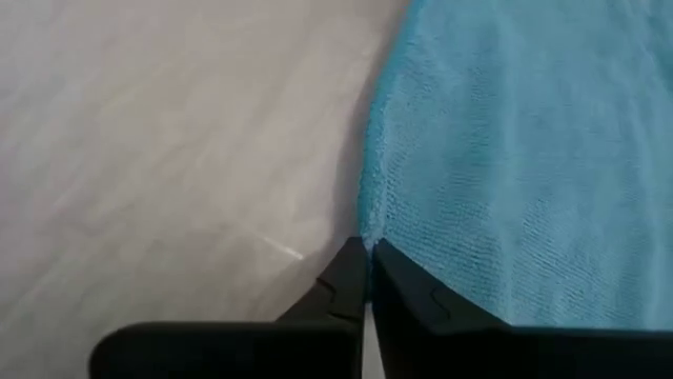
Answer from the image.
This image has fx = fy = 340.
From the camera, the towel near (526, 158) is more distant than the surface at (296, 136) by 35 millimeters.
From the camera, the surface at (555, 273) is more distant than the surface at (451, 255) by 20 millimeters.
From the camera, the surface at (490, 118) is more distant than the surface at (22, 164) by 60 millimeters.
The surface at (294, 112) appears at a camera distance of 131 millimeters.
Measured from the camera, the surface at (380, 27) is 153 millimeters away.
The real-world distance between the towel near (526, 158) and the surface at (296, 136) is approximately 113 millimeters.
